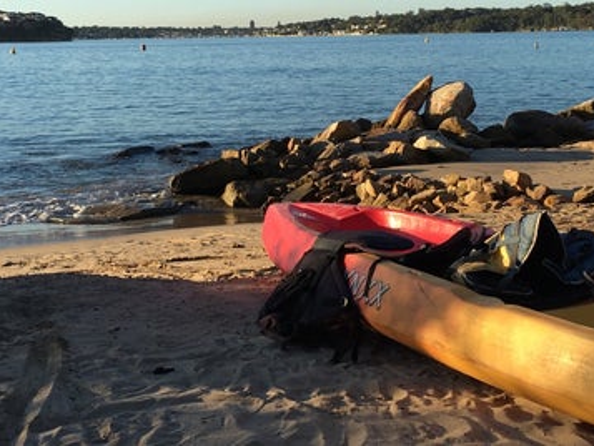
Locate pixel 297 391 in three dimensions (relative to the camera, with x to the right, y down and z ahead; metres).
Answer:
(0.00, 0.89, 4.75)

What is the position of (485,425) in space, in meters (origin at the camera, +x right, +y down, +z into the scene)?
(0.89, 0.96, 4.28)

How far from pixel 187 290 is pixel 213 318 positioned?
0.86 meters

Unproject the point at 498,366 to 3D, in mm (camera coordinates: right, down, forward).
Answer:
(993, 711, 4453)

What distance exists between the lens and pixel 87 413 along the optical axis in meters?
4.44

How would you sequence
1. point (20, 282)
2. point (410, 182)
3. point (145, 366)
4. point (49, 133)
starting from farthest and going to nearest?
point (49, 133), point (410, 182), point (20, 282), point (145, 366)

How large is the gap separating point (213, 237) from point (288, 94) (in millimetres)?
25997

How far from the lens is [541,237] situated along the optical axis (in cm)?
545

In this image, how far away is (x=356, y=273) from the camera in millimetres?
5602

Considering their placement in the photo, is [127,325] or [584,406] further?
[127,325]

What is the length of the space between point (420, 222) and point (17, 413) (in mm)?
3632

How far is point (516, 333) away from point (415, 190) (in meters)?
7.76

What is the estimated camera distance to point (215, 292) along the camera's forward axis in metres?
6.87

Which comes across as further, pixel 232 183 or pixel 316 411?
pixel 232 183

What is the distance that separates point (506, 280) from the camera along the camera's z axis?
17.6 feet

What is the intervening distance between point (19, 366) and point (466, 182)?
25.9 feet

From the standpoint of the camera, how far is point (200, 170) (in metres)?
14.0

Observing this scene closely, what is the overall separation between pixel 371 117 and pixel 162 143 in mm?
8183

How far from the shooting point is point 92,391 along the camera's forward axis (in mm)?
4734

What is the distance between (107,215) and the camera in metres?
12.2

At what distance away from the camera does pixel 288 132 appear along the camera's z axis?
23468 millimetres

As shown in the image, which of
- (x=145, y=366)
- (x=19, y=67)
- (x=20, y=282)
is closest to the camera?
(x=145, y=366)
